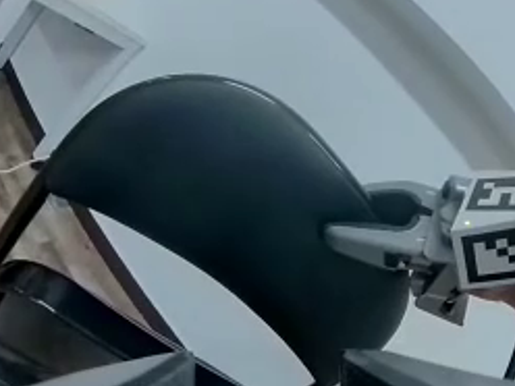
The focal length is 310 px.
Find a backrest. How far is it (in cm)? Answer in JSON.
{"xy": [206, 164], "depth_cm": 27.9}
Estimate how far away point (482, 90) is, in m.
0.84
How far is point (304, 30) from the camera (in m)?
1.03
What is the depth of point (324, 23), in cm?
101.7
